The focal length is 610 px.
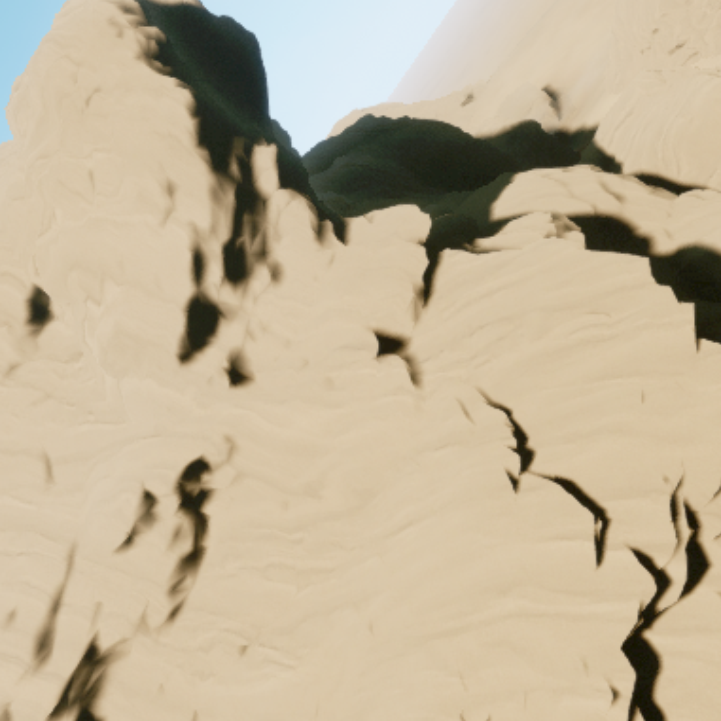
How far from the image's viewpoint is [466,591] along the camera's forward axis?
64.0 ft

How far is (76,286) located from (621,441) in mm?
20672

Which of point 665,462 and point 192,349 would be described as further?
point 192,349

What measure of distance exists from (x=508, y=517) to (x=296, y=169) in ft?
54.4

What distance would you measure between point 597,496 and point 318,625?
35.2 ft

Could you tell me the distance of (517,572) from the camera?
18653 millimetres

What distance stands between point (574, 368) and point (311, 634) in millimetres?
13144

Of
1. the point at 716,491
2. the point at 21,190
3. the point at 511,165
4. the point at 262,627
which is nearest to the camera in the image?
the point at 716,491

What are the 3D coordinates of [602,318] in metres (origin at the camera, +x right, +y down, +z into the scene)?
(7.55, -1.49, 20.58)

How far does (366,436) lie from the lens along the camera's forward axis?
2293cm

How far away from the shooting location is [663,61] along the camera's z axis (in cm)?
6368

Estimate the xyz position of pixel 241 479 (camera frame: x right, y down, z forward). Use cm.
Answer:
(-504, 476, 2515)

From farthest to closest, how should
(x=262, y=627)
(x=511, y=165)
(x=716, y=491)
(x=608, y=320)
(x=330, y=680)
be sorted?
(x=511, y=165) → (x=262, y=627) → (x=330, y=680) → (x=608, y=320) → (x=716, y=491)

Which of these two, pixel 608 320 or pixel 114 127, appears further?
pixel 114 127

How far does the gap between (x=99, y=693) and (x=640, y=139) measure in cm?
4389

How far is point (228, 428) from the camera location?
24188 mm

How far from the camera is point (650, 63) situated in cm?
6505

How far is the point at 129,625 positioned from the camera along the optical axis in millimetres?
25092

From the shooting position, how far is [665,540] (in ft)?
59.3

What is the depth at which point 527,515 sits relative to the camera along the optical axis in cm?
1913

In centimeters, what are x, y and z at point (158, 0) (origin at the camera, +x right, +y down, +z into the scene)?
(-1090, -1946, 2951)

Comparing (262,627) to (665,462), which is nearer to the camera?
(665,462)

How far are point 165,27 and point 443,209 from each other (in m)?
18.0
